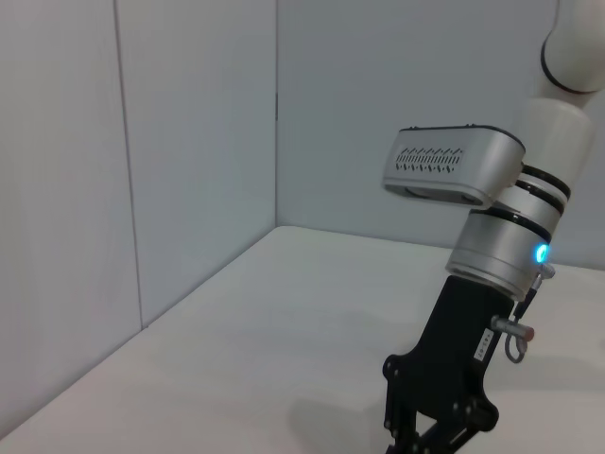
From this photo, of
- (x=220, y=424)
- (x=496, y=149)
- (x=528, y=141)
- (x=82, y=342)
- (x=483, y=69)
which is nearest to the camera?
(x=496, y=149)

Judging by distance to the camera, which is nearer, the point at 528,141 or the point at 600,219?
the point at 528,141

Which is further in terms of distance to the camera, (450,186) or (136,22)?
(136,22)

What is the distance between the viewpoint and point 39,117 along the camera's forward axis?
48.9 centimetres

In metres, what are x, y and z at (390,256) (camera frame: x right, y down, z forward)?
(0.148, 0.043, 0.902)

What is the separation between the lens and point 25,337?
1.679 ft

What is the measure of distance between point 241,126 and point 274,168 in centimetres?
15.9

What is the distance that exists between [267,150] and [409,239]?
0.278 metres

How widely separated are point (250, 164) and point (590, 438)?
1.909 feet

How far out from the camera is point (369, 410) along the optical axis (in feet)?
1.794

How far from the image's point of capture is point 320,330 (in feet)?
2.248

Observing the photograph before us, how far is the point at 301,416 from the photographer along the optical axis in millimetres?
535

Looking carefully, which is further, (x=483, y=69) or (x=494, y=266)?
(x=483, y=69)

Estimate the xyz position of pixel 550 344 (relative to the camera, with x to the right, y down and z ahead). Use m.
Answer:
(0.293, 0.133, 0.671)

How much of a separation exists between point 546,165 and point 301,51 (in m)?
0.584

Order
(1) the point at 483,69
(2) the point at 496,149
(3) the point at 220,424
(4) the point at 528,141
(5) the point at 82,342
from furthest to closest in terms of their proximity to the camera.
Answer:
(1) the point at 483,69, (5) the point at 82,342, (3) the point at 220,424, (4) the point at 528,141, (2) the point at 496,149

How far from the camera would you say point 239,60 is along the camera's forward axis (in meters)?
0.811

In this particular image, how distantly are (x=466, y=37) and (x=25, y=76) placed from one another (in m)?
0.600

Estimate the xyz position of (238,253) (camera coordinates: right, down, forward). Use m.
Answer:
(-0.090, 0.038, 0.899)

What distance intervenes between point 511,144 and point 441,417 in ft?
0.600

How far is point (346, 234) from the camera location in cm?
99.3

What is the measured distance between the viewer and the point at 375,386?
0.583 metres

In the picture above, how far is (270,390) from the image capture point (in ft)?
1.876
